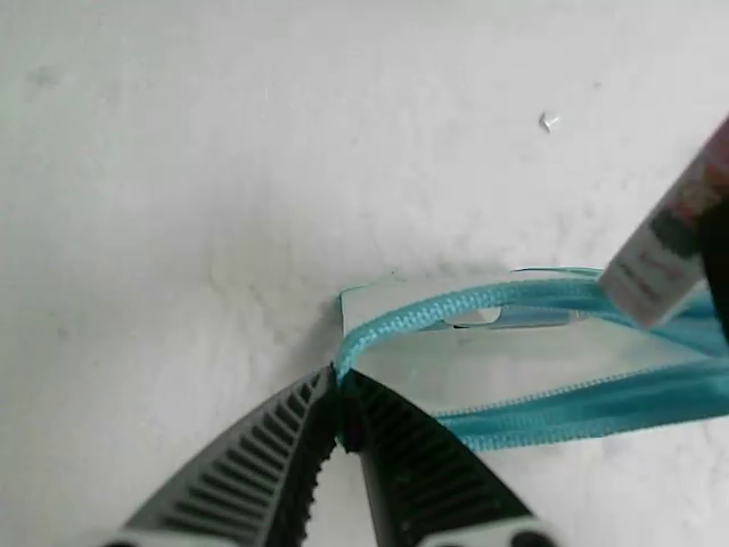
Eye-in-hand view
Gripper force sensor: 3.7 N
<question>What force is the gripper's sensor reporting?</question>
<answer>The gripper's force sensor reports 3.7 N.</answer>
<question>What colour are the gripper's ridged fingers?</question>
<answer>Black</answer>
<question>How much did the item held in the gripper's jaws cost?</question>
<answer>The photo can't tell us what it cost.</answer>
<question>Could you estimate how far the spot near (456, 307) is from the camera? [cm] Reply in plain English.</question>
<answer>Along the camera's viewing axis, the spot near (456, 307) is 15.0 centimetres out.</answer>
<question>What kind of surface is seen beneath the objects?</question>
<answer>They are over a plain, whitish surface with a few faint marks.</answer>
